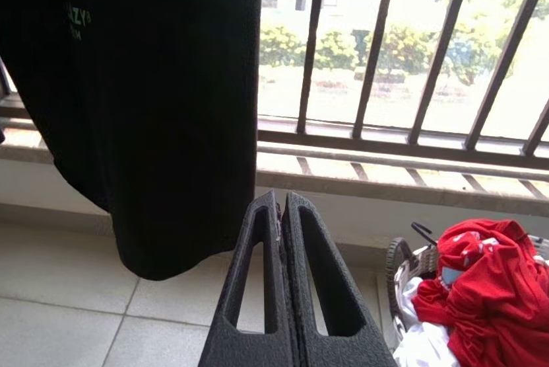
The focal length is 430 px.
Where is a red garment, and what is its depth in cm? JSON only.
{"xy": [513, 312], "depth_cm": 52.2}
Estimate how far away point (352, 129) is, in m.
0.968
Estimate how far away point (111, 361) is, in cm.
90.7
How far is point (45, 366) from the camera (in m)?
0.895
